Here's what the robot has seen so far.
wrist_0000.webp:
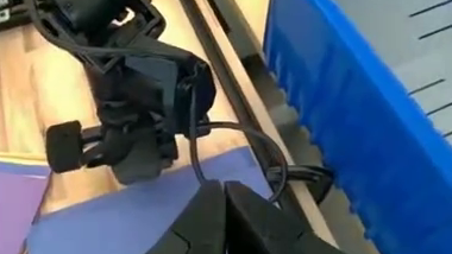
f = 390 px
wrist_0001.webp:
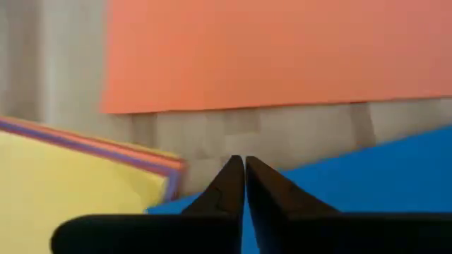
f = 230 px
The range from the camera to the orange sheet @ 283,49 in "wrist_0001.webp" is 15.2 centimetres.
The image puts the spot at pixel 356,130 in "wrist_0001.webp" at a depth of 13.9 centimetres.
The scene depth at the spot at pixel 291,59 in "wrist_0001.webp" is 15.0 centimetres.
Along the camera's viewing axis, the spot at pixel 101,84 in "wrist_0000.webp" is 35.1 centimetres out.
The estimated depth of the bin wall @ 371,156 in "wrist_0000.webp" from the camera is 36.2 centimetres.
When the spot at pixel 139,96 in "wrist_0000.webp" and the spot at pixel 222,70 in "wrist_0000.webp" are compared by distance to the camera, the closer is the spot at pixel 139,96 in "wrist_0000.webp".
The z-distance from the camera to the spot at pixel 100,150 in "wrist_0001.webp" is 15.9 centimetres.
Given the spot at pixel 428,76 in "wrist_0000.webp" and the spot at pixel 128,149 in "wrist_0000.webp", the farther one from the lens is the spot at pixel 428,76 in "wrist_0000.webp".
